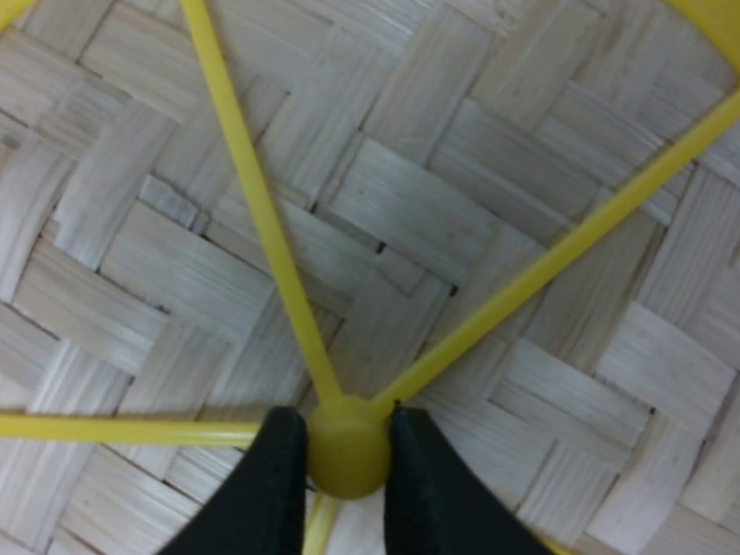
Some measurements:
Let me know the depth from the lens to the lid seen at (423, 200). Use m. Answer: 0.126 meters
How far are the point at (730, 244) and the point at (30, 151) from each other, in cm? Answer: 12.7 centimeters
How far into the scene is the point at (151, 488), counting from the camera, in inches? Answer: 4.8 inches
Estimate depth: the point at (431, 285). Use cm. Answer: 12.7 centimeters
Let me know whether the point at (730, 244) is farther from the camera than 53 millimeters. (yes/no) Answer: Yes
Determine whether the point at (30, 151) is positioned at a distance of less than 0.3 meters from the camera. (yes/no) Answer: Yes
